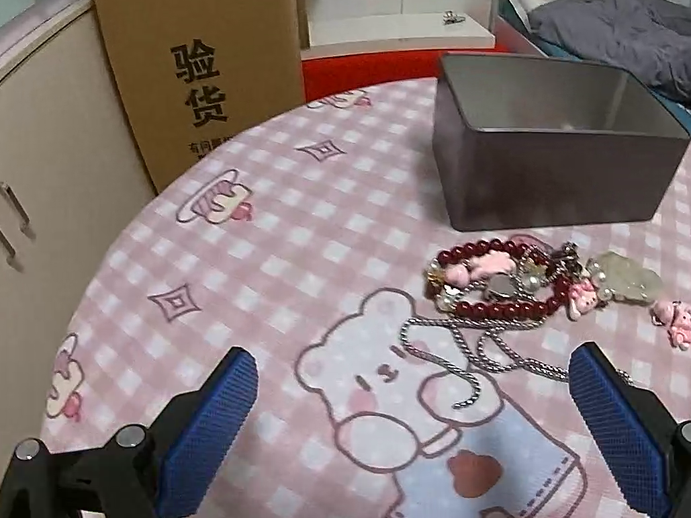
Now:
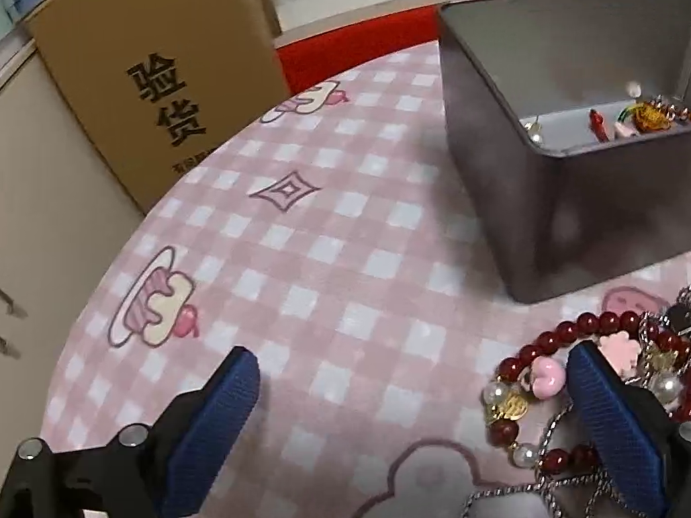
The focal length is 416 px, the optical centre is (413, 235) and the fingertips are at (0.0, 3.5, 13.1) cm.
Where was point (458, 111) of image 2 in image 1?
[442, 125]
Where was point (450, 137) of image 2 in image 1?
[434, 138]
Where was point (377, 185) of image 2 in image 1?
[382, 156]
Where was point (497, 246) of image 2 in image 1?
[448, 199]
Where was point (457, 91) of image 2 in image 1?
[443, 112]
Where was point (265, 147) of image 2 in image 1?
[310, 123]
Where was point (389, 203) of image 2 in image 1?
[388, 167]
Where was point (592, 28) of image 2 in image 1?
[545, 83]
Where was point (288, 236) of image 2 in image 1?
[321, 174]
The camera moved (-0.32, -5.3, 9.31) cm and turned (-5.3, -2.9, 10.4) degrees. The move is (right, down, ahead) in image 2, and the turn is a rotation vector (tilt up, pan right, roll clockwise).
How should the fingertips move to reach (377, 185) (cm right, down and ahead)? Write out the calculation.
Same point in image 1: (382, 156)
Lens distortion: small
Corrected for the turn = (382, 156) rotated by (5.3, 2.9, -10.4) degrees = (385, 121)
Shift in y = 121 - 185 = -64 px
Pixels from centre = 121 - 235 = -114 px
Depth = (focal length * move down - pixels from centre * move ahead) / shift = (416 * (-5.3) - (-114) * 9.31) / (-64) = (-2204.8 - (-1061.34)) / (-64) = -1143.46 / (-64) = 17.9 cm
Right of the camera = (x - centre x) * depth / focal length = (377 - 413) * 17.9 / 416 = -1.5 cm
Down from the camera = (y - centre y) * depth / focal length = (185 - 235) * 17.9 / 416 = -2.2 cm
Offset = (right, down, depth) - fingertips = (-1.5, -2.2, 17.9) - (0.0, 3.5, 13.1) = (-1.5, -5.7, 4.8) cm
Would the fingertips close on that exact spot? no
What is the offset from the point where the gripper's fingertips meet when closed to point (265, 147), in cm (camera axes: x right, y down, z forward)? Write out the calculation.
Same point in image 1: (310, 123)
Lens distortion: small
Corrected for the turn = (310, 123) rotated by (5.3, 2.9, -10.4) degrees = (307, 102)
Shift in y = 102 - 147 = -45 px
Pixels from centre = 102 - 235 = -133 px
Depth = (focal length * move down - pixels from centre * move ahead) / shift = (416 * (-5.3) - (-133) * 9.31) / (-45) = (-2204.8 - (-1238.23)) / (-45) = -966.57 / (-45) = 21.5 cm
Right of the camera ~ -8.2 cm
Down from the camera ~ -4.8 cm
Offset = (right, down, depth) - fingertips = (-8.2, -4.8, 21.5) - (0.0, 3.5, 13.1) = (-8.2, -8.3, 8.4) cm
Would the fingertips close on that exact spot? no
